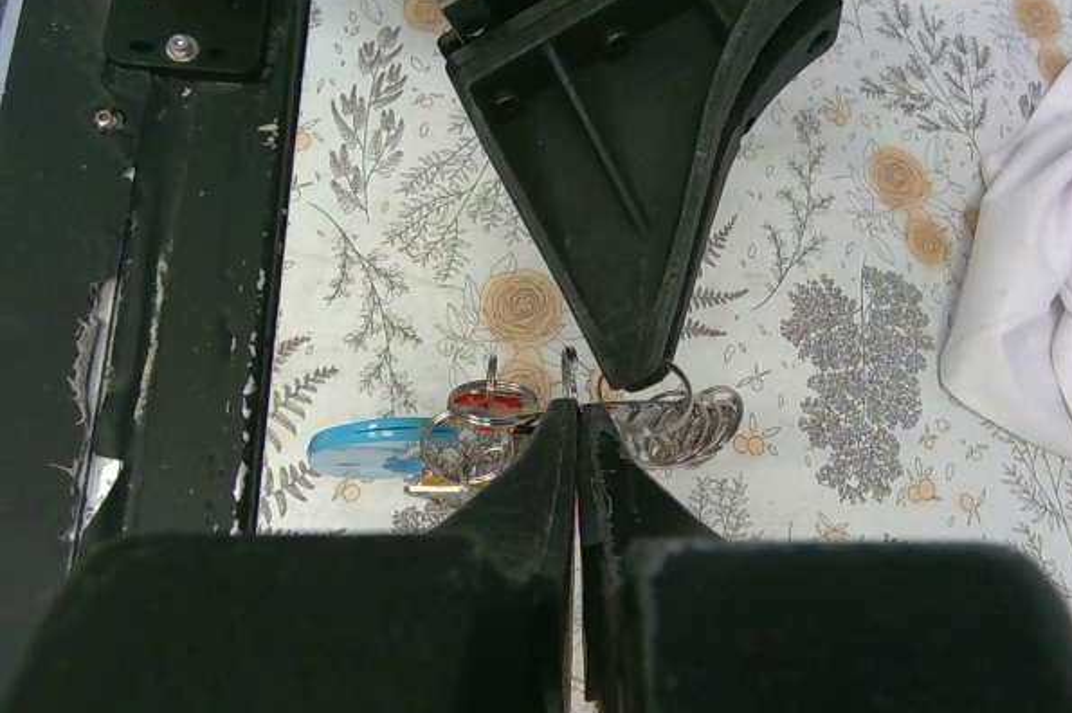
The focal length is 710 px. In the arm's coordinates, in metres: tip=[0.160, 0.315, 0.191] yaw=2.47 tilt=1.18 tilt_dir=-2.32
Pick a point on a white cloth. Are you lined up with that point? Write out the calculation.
White cloth: at (1047, 353)
Going straight down, the gripper lands at: (508, 491)
Offset right in the image ≈ 0.295 m
Offset up in the image ≈ 0.077 m
Image right, in the arm's axes = (cos(yaw), sin(yaw)) = (cos(2.47), sin(2.47)) = (-0.783, 0.622)
Image up, in the arm's axes = (-sin(yaw), cos(yaw)) = (-0.622, -0.783)
Move = offset right * image right + offset up * image up = 0.295 * (-0.783, 0.622) + 0.077 * (-0.622, -0.783) = (-0.279, 0.123) m
New position = tip + move = (0.160, 0.315) + (-0.279, 0.123) = (-0.119, 0.438) m
Length of the move = sqrt((-0.279)^2 + 0.123^2) = 0.305 m
Lined up (within 0.02 m)? 0.305 >= 0.02, so no
